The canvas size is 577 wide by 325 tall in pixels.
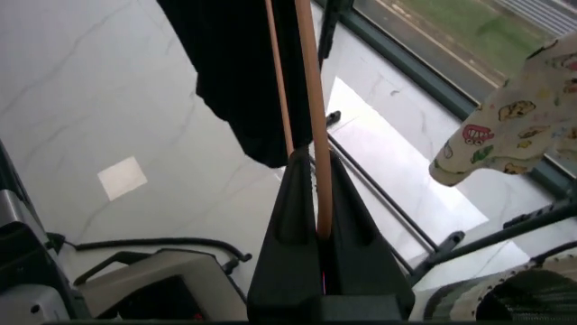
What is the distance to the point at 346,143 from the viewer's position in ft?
4.099

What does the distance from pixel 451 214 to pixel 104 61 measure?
1688mm

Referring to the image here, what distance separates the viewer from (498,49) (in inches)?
45.18

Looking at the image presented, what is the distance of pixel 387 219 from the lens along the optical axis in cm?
108.7

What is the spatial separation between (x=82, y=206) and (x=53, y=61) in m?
0.812

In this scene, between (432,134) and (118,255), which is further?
(432,134)

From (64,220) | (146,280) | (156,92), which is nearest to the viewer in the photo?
(146,280)

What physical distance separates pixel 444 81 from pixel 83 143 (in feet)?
5.254

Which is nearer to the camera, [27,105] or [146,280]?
[146,280]

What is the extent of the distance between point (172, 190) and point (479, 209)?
1167 millimetres

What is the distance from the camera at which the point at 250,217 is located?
3.616 feet

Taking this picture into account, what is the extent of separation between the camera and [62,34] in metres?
1.480

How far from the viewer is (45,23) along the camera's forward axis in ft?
4.965

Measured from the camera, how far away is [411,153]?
1.222 metres

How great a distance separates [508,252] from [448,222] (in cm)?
21.5

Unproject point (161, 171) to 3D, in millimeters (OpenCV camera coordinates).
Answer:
(-497, 40, 1147)

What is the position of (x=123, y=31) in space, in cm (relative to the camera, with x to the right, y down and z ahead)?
(-87.9, -69.5, 154.9)

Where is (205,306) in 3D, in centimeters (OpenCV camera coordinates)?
(-21.8, 38.4, 76.3)

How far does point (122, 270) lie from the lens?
2.628 ft

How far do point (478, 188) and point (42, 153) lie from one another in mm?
1715

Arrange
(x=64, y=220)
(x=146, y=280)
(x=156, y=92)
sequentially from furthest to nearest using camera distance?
1. (x=156, y=92)
2. (x=64, y=220)
3. (x=146, y=280)

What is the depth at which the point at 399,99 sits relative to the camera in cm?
136.3

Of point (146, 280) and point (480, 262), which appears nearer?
point (146, 280)
